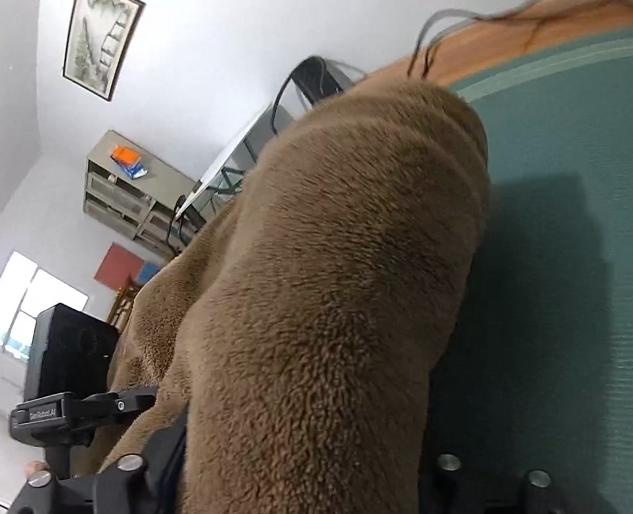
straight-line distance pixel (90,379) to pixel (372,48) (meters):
1.9
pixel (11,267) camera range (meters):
2.9
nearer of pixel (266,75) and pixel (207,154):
pixel (266,75)
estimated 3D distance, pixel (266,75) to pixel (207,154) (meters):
1.1
